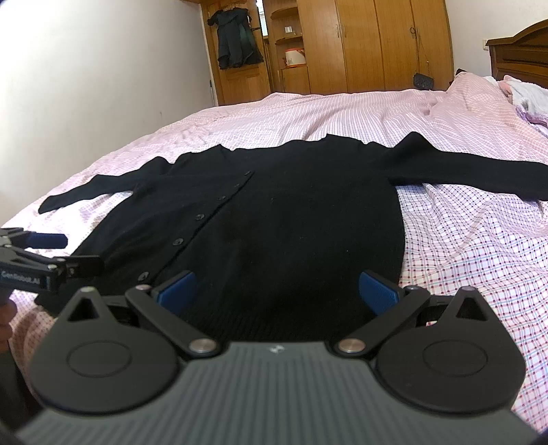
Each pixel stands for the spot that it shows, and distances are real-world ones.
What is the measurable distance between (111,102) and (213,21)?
1994 mm

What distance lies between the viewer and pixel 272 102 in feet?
4.26

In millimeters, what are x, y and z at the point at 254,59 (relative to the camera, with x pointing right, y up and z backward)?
(-300, 2003, -2853)

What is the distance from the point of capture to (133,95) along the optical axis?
208.6cm

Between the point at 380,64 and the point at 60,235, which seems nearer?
the point at 60,235

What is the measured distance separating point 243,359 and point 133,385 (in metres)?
0.03

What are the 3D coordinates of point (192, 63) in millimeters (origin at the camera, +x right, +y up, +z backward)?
(-1165, 2054, -2892)

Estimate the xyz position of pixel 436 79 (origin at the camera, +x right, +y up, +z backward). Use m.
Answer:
(1.670, 1.426, -2.043)

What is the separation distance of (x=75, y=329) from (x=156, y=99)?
2992mm

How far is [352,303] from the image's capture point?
0.587 feet

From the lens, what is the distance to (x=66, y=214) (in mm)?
419

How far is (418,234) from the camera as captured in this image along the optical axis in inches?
9.50

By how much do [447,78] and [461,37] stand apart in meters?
0.54

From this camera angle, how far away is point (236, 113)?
112.9 cm

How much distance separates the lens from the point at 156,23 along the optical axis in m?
2.12

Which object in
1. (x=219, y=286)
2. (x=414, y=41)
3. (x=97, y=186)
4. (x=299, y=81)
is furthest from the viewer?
(x=299, y=81)

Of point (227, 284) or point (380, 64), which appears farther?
point (380, 64)

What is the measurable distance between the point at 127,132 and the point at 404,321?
105.26 inches

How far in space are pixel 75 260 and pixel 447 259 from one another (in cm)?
33.5

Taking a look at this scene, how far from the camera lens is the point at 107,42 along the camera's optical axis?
1.59 meters

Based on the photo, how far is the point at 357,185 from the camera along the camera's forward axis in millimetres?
339

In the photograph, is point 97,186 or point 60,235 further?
point 97,186

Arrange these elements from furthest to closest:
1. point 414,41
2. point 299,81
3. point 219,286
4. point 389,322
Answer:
point 299,81 → point 414,41 → point 219,286 → point 389,322
